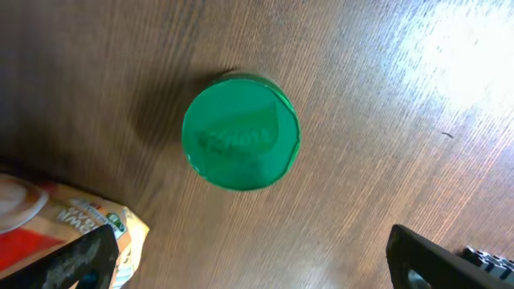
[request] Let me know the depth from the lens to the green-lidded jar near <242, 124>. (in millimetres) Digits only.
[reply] 140
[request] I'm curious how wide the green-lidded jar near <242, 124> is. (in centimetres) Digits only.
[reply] 6.6
